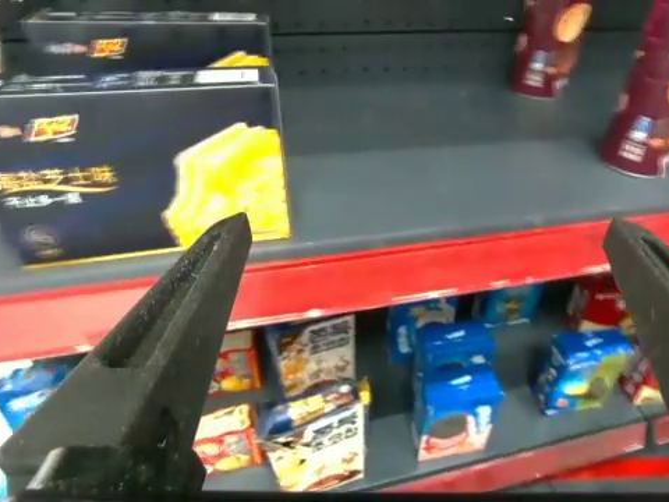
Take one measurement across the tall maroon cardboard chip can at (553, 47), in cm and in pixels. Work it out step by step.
Physical size ~ 6.7 cm
Endpoints: (517, 40), (577, 52)
Size in pixels = sqrt((577 - 517)**2 + (52 - 40)**2) = 61 px
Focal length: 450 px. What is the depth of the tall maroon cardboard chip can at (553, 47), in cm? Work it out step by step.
Depth = focal length * physical size / size in pixels = 450 * 6.7 / 61 = 49.4 cm
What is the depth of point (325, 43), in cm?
49.8
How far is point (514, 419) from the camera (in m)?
0.67
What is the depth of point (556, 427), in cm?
67.0
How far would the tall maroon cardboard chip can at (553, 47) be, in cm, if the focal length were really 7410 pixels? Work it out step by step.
Depth = focal length * physical size / size in pixels = 7410 * 6.7 / 61 = 813.9 cm
